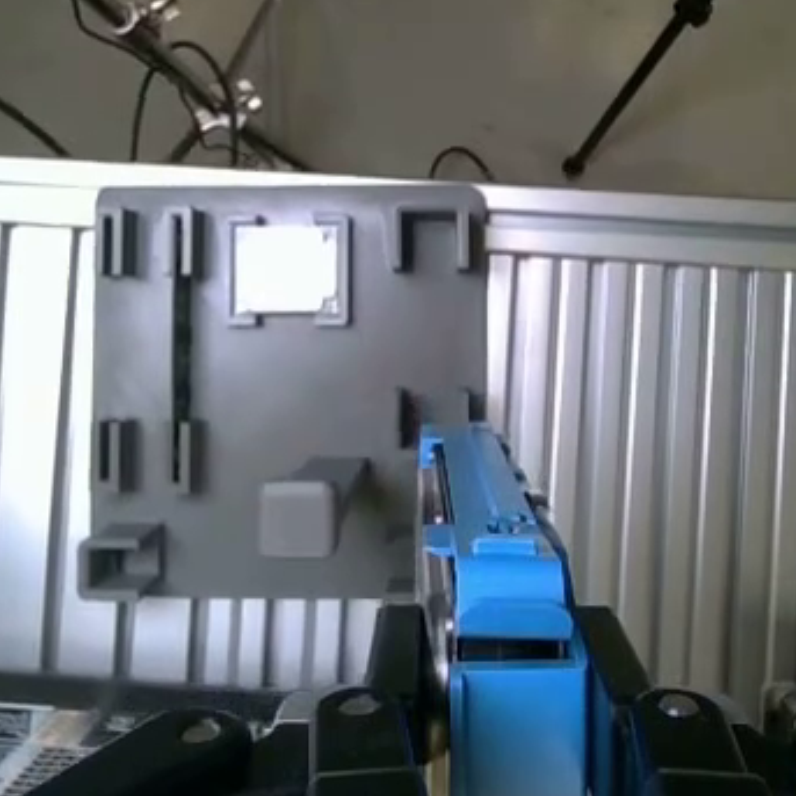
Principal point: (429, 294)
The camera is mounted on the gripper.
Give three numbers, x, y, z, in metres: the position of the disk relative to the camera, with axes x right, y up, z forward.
[0.010, -0.042, 0.118]
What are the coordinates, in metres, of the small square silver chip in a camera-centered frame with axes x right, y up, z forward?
[-0.076, 0.014, 0.470]
